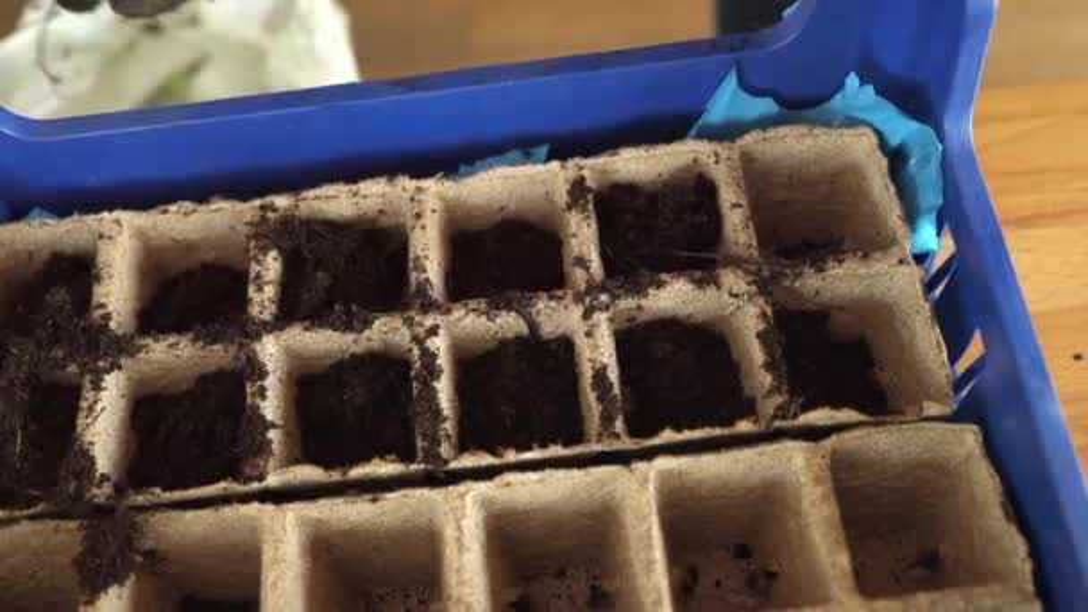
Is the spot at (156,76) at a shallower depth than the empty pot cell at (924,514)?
nope
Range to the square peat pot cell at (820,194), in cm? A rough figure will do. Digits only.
51
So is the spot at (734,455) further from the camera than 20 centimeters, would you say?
yep
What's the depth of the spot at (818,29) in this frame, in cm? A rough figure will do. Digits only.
49
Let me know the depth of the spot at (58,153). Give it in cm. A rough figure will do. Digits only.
49
